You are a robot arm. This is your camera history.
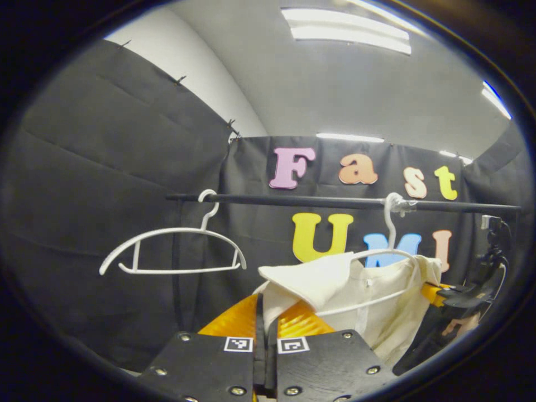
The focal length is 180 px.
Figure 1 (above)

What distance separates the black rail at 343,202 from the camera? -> around 10.5 in
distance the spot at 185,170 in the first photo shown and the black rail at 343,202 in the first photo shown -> around 36.9 in
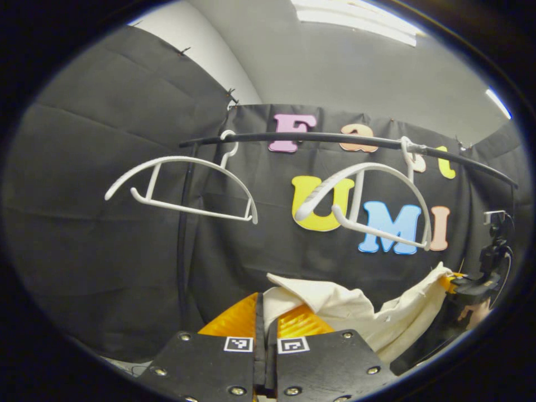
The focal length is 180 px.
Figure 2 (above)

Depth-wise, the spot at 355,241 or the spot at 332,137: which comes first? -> the spot at 332,137
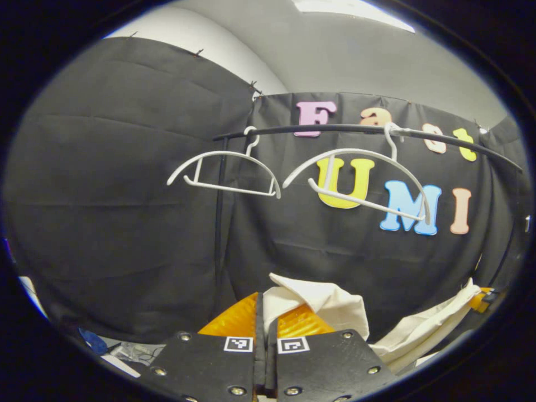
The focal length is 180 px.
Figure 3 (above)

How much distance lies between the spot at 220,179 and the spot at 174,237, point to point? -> around 19.3 in
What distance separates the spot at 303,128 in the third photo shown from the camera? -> around 15.1 in
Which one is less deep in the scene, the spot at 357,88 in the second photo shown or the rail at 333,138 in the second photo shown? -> the rail at 333,138 in the second photo shown
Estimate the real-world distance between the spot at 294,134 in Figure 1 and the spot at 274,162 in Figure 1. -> around 83.2 in
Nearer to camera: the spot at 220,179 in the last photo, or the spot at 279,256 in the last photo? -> the spot at 220,179 in the last photo
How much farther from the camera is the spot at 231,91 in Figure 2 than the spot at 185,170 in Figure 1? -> 11.3 in
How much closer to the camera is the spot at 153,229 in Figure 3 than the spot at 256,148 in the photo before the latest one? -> 16.2 in
